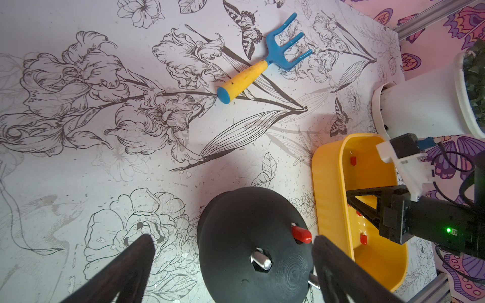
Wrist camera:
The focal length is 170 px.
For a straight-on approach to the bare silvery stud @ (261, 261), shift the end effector 20 mm right and 40 mm down.
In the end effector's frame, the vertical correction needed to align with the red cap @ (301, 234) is 34 mm down.
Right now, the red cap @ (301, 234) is 73 mm from the gripper tips.
